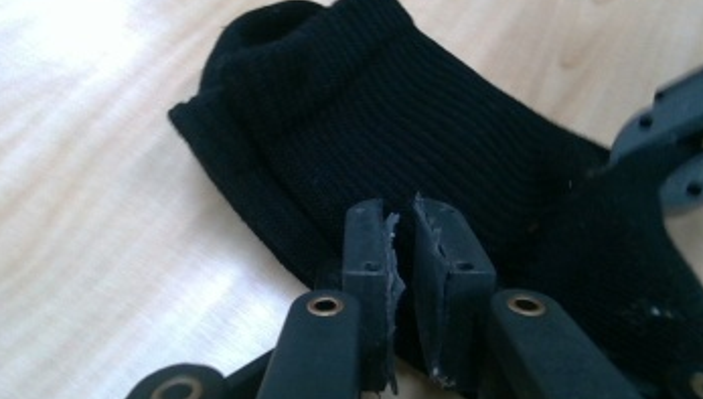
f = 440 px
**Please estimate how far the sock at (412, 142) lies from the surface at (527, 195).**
~1.3in

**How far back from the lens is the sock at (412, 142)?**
I'd say 4.5in.

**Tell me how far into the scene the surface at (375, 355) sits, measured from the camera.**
About 2.9in from the camera.

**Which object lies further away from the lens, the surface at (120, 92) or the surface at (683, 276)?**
That would be the surface at (120, 92).

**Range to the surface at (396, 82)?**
4.9in, roughly.

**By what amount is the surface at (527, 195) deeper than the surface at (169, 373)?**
2.0in.

